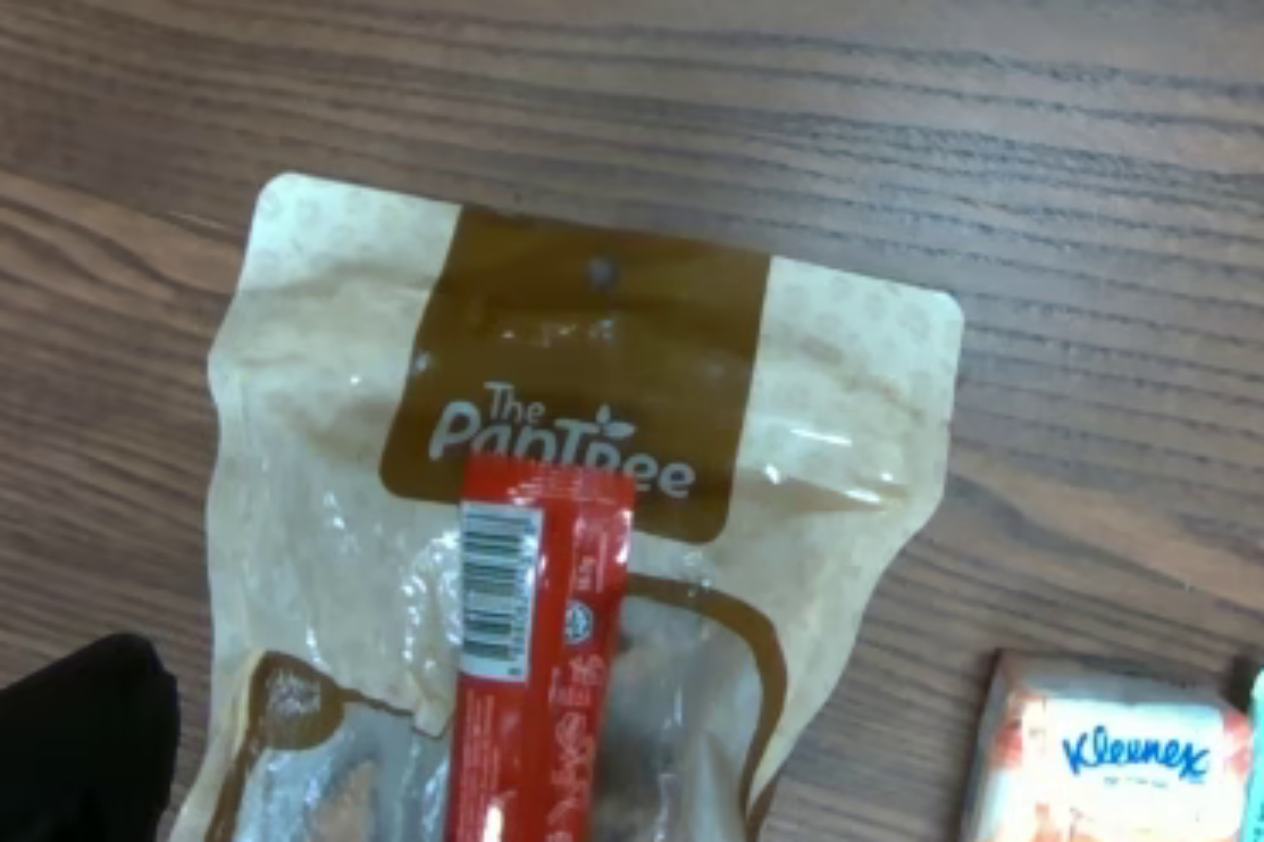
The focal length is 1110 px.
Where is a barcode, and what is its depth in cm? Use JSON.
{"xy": [495, 526], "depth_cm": 21.2}
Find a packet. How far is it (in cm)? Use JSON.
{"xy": [1102, 819], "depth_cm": 22.3}
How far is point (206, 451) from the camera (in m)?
0.243
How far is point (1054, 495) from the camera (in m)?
0.248
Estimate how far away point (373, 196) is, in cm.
24.2
